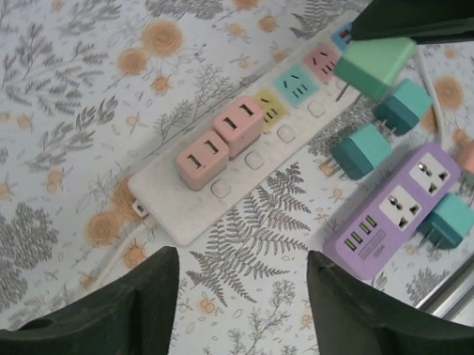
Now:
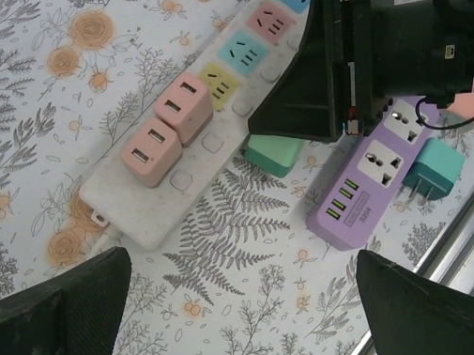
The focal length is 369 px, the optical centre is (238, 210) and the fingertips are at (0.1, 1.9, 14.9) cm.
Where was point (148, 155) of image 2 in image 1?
[201, 162]
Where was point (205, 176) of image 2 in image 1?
[242, 189]
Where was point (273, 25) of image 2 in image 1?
[326, 66]
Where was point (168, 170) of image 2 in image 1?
[212, 178]
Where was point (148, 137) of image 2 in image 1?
[204, 147]
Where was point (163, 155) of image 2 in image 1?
[214, 165]
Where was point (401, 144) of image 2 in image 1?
[422, 193]
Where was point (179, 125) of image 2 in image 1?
[232, 141]
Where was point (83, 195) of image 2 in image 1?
[131, 186]
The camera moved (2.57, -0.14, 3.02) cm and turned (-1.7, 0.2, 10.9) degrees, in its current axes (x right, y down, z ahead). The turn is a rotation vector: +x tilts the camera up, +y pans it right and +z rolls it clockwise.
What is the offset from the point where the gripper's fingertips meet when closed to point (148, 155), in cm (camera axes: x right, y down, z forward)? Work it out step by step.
Match in image 1: (201, 162)
Lens distortion: small
Without the rotation = (201, 162) rotated by (1.7, -0.2, -10.9) degrees = (190, 159)
Shift in x = 190 - 148 = 42 px
Pixels from centre = 190 - 238 = -48 px
Depth = (focal length * move right - pixels from centre * move ahead) / shift = (369 * 2.57 - (-48) * 3.02) / 42 = (948.33 - (-144.96)) / 42 = 1093.29 / 42 = 26.0 cm
Right of the camera = (x - centre x) * depth / focal length = (148 - 238) * 26.0 / 369 = -6.3 cm
Down from the camera = (y - centre y) * depth / focal length = (155 - 210) * 26.0 / 369 = -3.9 cm
Offset = (right, down, depth) - fingertips = (-6.3, -3.9, 26.0) - (0.1, 1.9, 14.9) = (-6.4, -5.8, 11.1) cm
Between the fingers? no
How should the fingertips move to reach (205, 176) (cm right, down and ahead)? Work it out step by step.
Match in image 1: (242, 189)
Lens distortion: small
Without the rotation = (242, 189) rotated by (1.7, -0.2, -10.9) degrees = (236, 178)
Shift in x = 236 - 205 = 31 px
Pixels from centre = 236 - 238 = -2 px
Depth = (focal length * move right - pixels from centre * move ahead) / shift = (369 * 2.57 - (-2) * 3.02) / 31 = (948.33 - (-6.04)) / 31 = 954.37 / 31 = 30.8 cm
Right of the camera = (x - centre x) * depth / focal length = (205 - 238) * 30.8 / 369 = -2.8 cm
Down from the camera = (y - centre y) * depth / focal length = (176 - 210) * 30.8 / 369 = -2.8 cm
Offset = (right, down, depth) - fingertips = (-2.8, -2.8, 30.8) - (0.1, 1.9, 14.9) = (-2.9, -4.7, 15.9) cm
Between the fingers? no
